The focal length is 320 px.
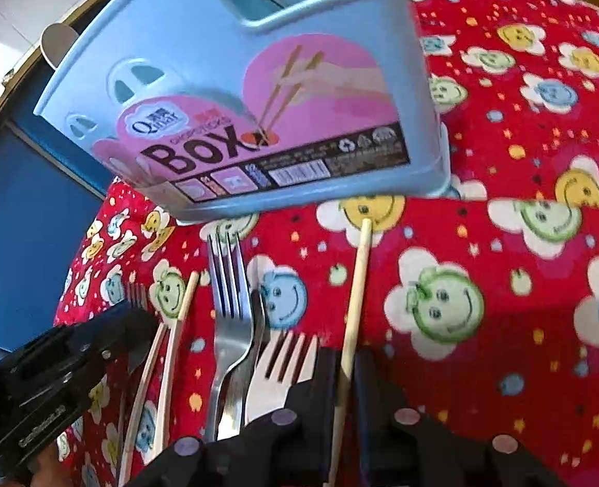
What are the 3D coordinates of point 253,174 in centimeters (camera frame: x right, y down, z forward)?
(-2.2, -3.2, 14.4)

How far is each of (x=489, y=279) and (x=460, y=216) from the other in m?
0.028

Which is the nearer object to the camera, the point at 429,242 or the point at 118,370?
the point at 429,242

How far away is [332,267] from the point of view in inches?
5.27

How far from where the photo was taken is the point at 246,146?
12.7cm

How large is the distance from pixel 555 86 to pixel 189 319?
261mm

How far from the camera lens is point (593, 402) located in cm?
6.1

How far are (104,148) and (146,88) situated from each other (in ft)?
0.210

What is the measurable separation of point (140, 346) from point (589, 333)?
0.226 metres

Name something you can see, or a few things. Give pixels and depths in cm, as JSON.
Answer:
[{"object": "wooden chopstick", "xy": [354, 288], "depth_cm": 12.3}]

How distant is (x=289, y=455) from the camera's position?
6.3 cm

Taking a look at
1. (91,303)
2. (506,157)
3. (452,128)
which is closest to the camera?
(506,157)

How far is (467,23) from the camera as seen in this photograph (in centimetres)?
19.0

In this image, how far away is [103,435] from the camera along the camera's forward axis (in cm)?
16.7

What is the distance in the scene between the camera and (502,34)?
6.59 inches

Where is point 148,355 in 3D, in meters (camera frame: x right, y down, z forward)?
(-0.098, 0.067, 0.176)

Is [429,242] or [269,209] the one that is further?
[269,209]

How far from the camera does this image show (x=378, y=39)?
0.258 ft
